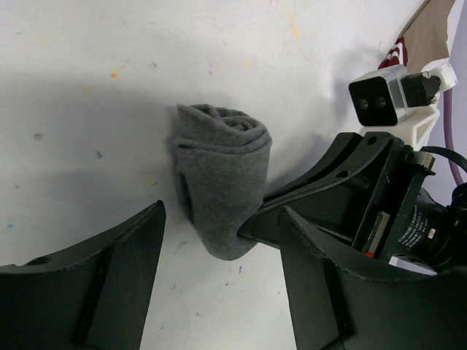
**Judging by the image, how wide do you think the grey sock at [222, 145] is, in cm?**
4.7 cm

**What's the depth to the grey sock at [222, 145], in cm?**
14.7 cm

**Can u tell how long the grey sock at [222, 145] is
Report lengths in cm.**
9.4 cm

